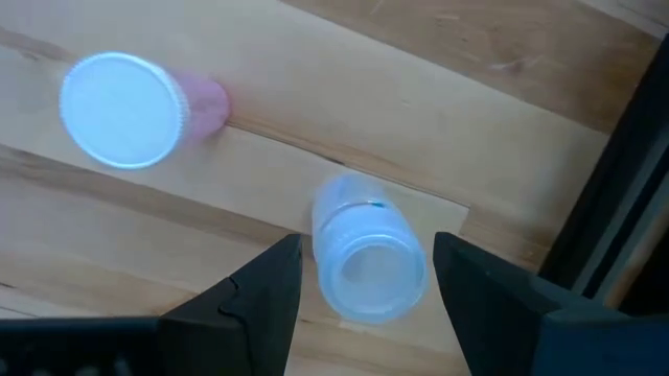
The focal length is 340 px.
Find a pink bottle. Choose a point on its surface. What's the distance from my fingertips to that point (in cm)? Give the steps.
Where the fingertips would meet: pixel (374, 246), depth ~ 10.9 cm
Pink bottle: pixel (140, 109), depth ~ 7.8 cm
Forward = object depth - fingertip depth = 7.8 - 10.9 = -3.1 cm
Right of the fingertips ~ -5.7 cm
Down from the fingertips ~ -3.7 cm
Distance = sqrt(forward**2 + right**2 + down**2) = sqrt((-3.1)**2 + (-5.7)**2 + (-3.7)**2) = 7.5 cm
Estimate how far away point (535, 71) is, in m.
0.15
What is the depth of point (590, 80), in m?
0.15
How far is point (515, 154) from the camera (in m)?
0.16
